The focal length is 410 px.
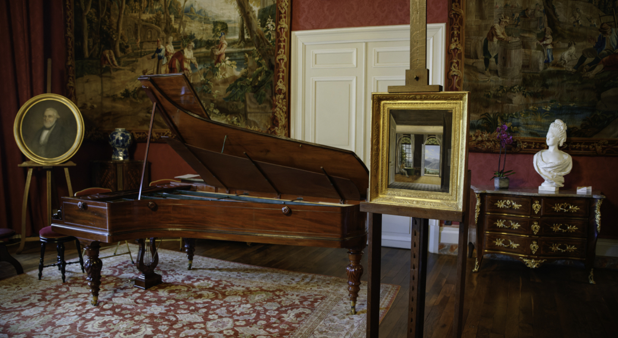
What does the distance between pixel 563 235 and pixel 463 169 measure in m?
2.93

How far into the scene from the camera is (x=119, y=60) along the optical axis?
19.5 feet

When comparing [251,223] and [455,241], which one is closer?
[251,223]

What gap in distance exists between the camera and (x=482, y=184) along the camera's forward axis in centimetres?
468

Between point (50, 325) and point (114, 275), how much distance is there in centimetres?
106

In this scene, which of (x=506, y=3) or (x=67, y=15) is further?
(x=67, y=15)

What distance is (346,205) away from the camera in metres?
2.91

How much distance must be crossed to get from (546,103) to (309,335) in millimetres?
3571

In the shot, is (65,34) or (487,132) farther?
(65,34)

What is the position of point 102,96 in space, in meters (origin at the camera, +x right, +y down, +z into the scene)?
(-3.04, -1.06, 5.99)

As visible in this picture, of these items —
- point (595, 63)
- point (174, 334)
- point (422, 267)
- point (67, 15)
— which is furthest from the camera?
point (67, 15)

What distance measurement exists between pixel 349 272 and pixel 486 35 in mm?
3199

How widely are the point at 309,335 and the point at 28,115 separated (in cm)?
410

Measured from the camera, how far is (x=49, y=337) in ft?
8.85

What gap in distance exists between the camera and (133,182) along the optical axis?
18.6 feet

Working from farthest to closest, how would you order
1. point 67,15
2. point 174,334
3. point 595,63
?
point 67,15 > point 595,63 > point 174,334

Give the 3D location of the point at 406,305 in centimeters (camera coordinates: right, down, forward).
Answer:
(78, 110, 329)

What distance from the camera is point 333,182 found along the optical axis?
3.18 metres

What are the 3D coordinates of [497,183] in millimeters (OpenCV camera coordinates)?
(1952, 151, 4230)

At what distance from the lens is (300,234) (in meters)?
2.94

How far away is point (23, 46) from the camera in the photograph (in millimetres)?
4953

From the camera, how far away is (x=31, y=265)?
13.6 feet

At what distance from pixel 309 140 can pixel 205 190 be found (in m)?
1.91
